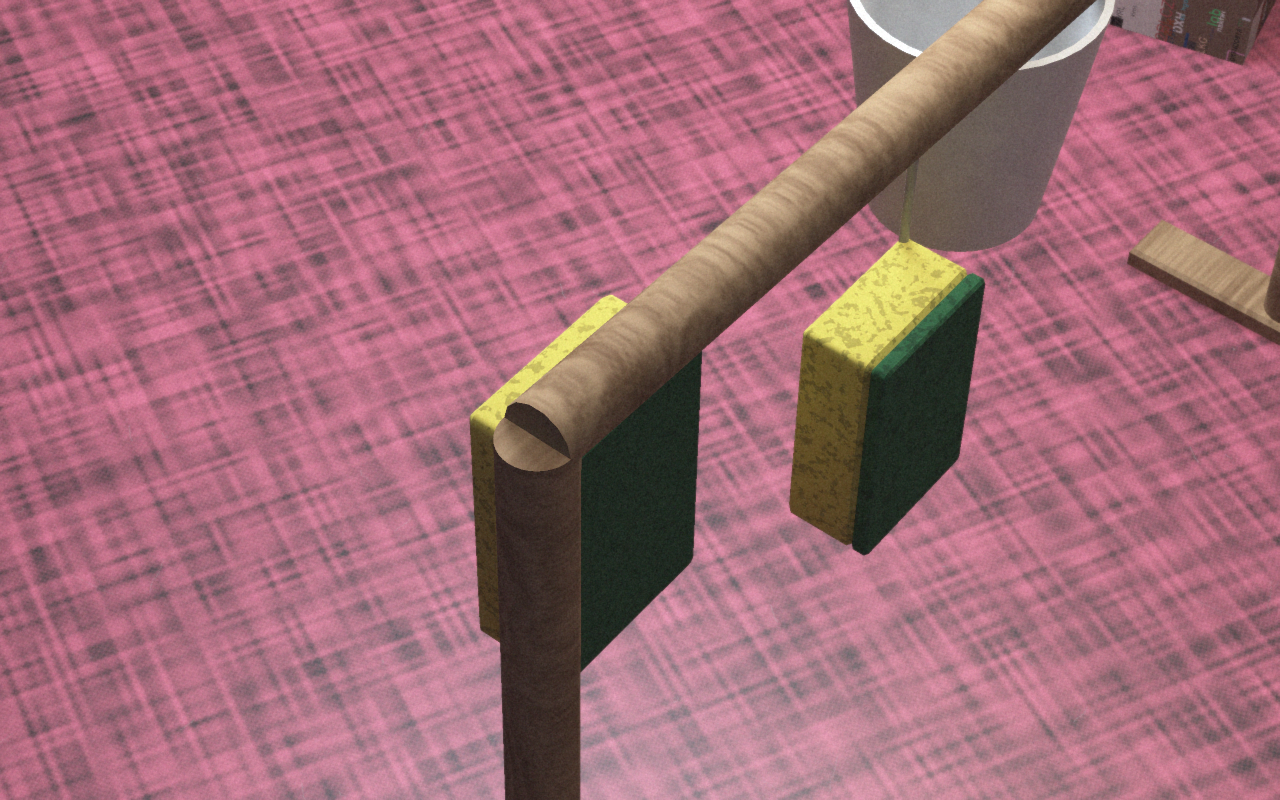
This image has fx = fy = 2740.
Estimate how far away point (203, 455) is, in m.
1.247
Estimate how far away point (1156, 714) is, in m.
1.157
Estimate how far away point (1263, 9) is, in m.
1.445
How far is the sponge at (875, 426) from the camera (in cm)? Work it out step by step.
Physical span ~ 10.4 cm
Endpoints: (857, 551), (904, 243)
Span in pixels = sqrt((904 - 857)**2 + (551 - 243)**2) = 312 px
Distance = focal length * physical span / span in pixels = 2740 * 10.4 / 312 = 91.3 cm
